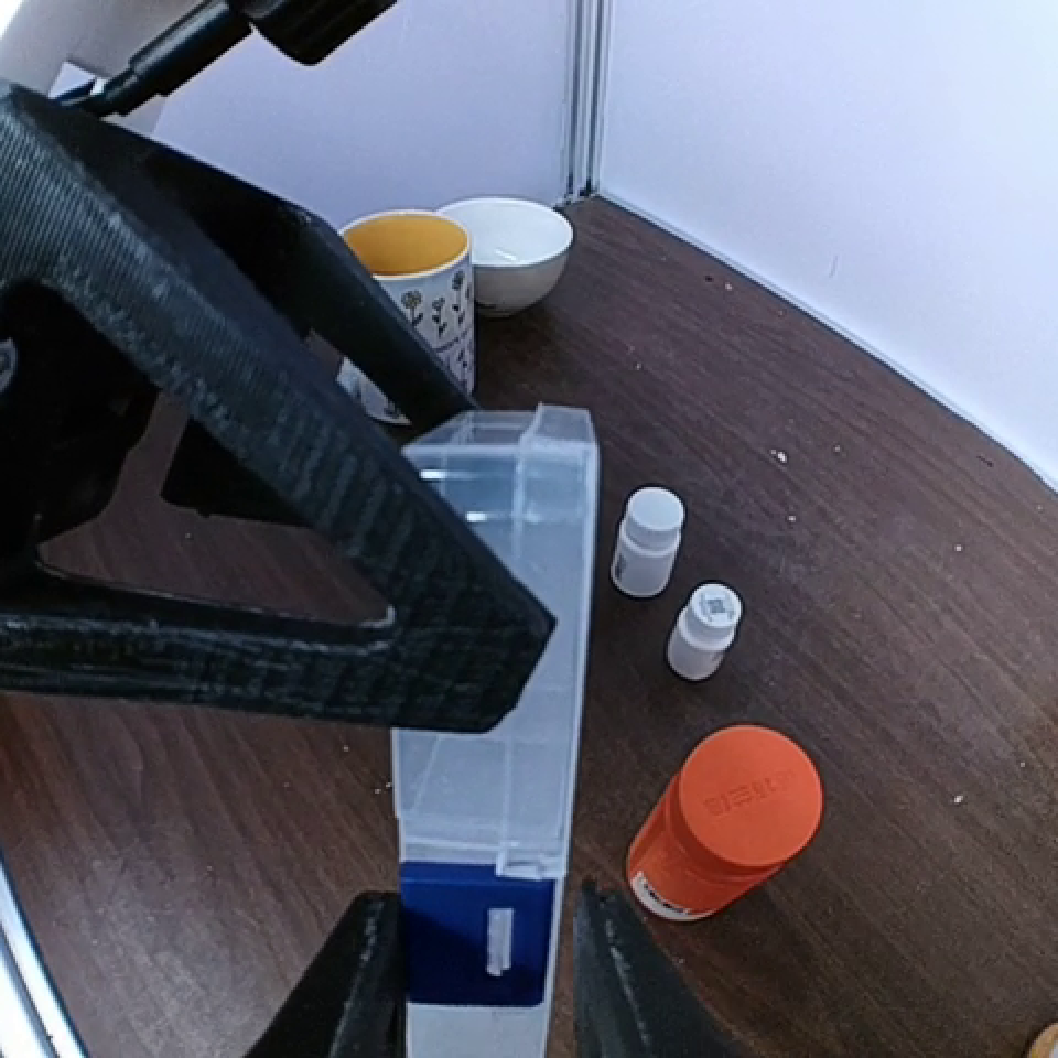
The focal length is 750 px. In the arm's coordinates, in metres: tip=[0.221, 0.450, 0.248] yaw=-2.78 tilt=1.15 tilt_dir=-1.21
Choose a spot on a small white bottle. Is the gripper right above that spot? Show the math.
Small white bottle: at (651, 530)
Where the gripper would land: (489, 923)
Gap right in the picture ≈ 0.083 m
Gap up in the picture ≈ 0.221 m
Picture right, in the arm's axes = (cos(yaw), sin(yaw)) = (cos(-2.78), sin(-2.78)) = (-0.935, -0.354)
Picture up, in the arm's axes = (-sin(yaw), cos(yaw)) = (0.354, -0.935)
Move = gap right · picture right + gap up · picture up = 0.083 · (-0.935, -0.354) + 0.221 · (0.354, -0.935) = (0.001, -0.236) m
Goal = tip + move = (0.221, 0.450) + (0.001, -0.236) = (0.222, 0.214) m
Distance to move = √(0.001² + (-0.236)²) = 0.236 m
Lined up (within 0.02 m)? 0.236 ≥ 0.02, so no
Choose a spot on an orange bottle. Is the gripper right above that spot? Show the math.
Orange bottle: at (739, 814)
Where the gripper would land: (489, 923)
Gap right in the picture ≈ 0.082 m
Gap up in the picture ≈ 0.057 m
Picture right, in the arm's axes = (cos(yaw), sin(yaw)) = (cos(-2.78), sin(-2.78)) = (-0.935, -0.354)
Picture up, in the arm's axes = (-sin(yaw), cos(yaw)) = (0.354, -0.935)
Move = gap right · picture right + gap up · picture up = 0.082 · (-0.935, -0.354) + 0.057 · (0.354, -0.935) = (-0.056, -0.082) m
Goal = tip + move = (0.221, 0.450) + (-0.056, -0.082) = (0.165, 0.368) m
Distance to move = √((-0.056)² + (-0.082)²) = 0.099 m
Lined up (within 0.02 m)? 0.099 ≥ 0.02, so no
